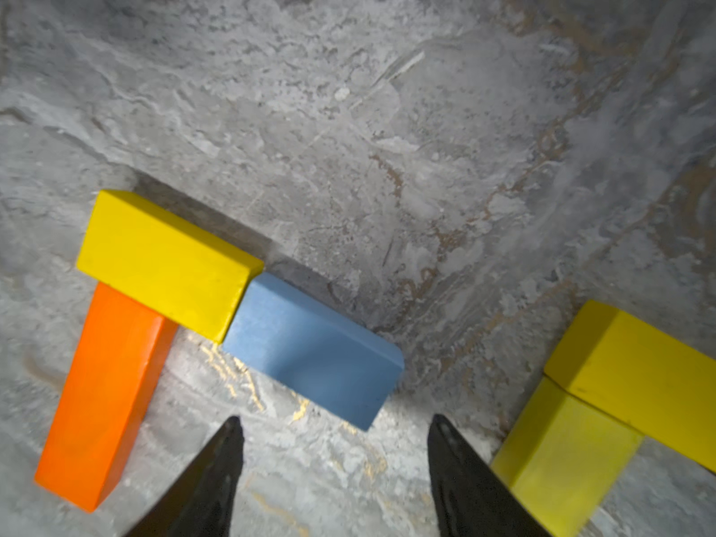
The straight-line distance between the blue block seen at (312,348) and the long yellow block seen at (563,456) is 9.2 cm.
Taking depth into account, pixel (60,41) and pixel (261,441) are 17.0 cm apart.
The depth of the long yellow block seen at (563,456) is 10.9 cm.
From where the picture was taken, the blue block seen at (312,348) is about 10.5 cm away.
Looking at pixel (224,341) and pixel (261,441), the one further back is pixel (261,441).
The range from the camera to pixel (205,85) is 11.0 cm.
